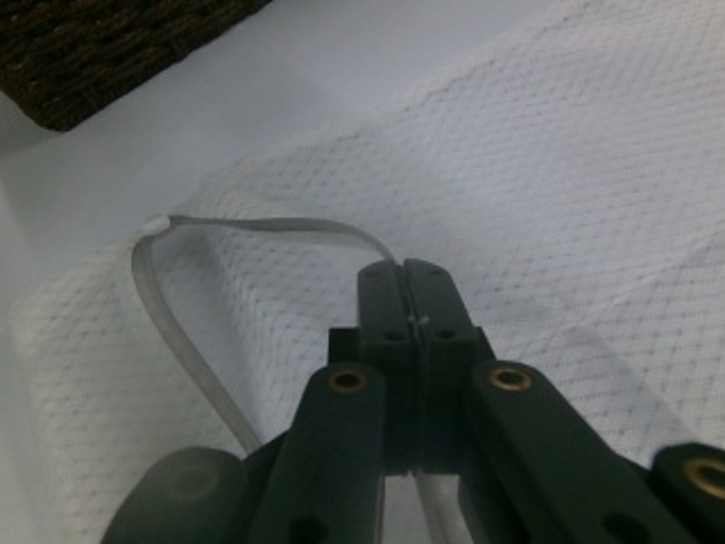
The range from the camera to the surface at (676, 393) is 6 in.
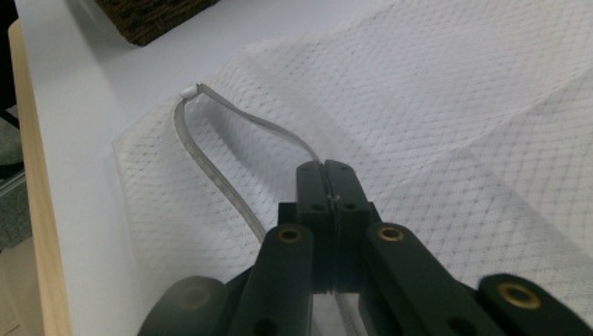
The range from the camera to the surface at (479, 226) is 6 in.
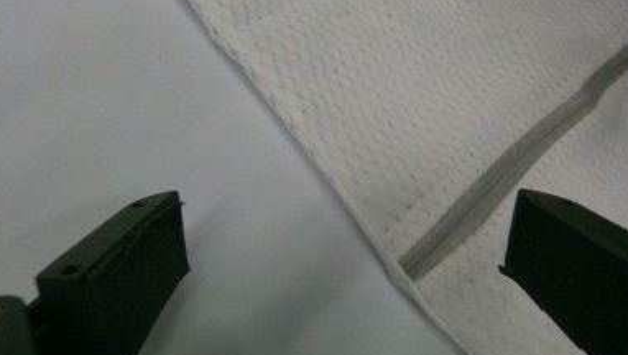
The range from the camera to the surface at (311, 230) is 5 in.
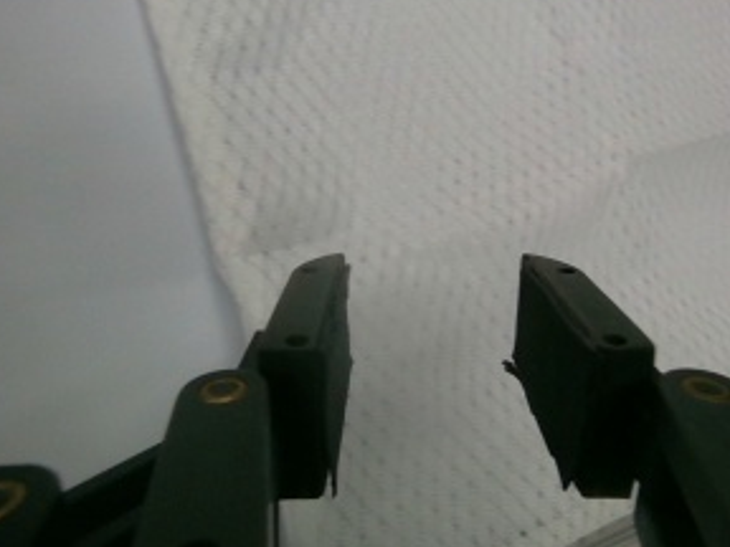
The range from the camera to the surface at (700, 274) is 8 in.
